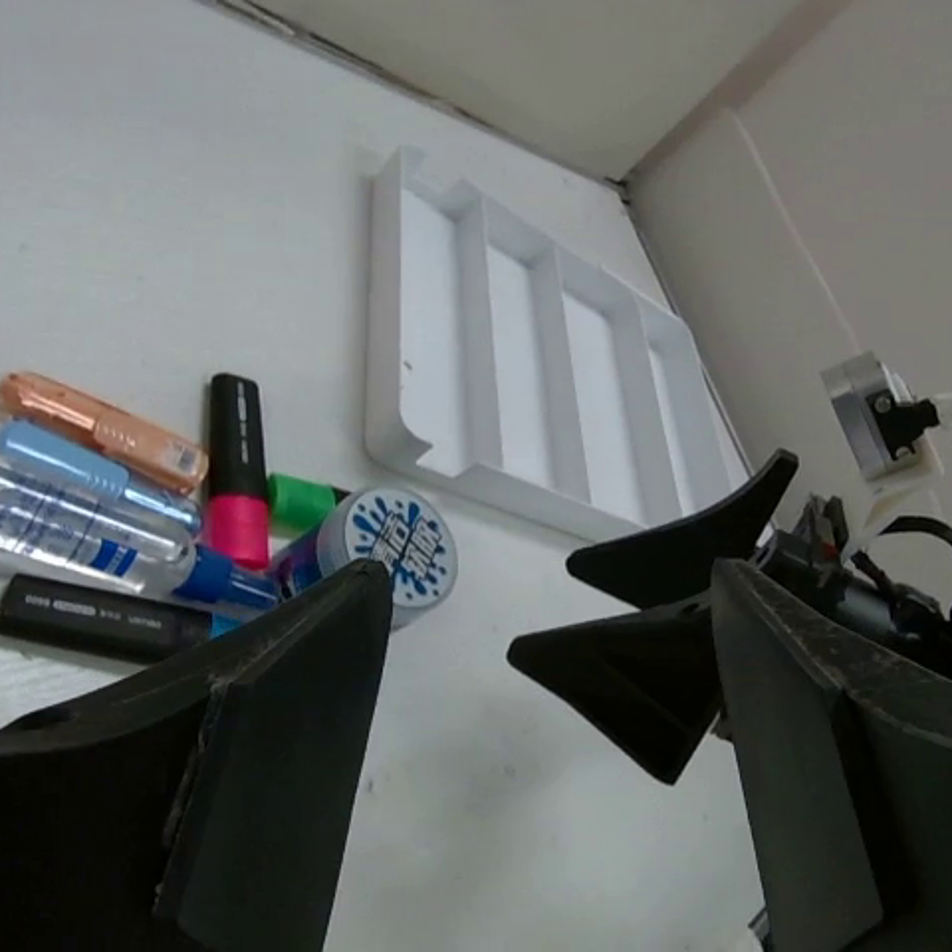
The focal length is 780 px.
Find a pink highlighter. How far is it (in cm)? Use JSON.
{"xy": [237, 524], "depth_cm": 35.5}
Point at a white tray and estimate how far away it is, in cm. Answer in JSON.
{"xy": [536, 387], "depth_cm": 60.4}
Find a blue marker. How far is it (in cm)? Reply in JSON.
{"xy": [28, 445], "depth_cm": 30.5}
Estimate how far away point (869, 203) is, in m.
0.819
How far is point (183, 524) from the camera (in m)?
0.339
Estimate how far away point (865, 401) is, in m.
0.276
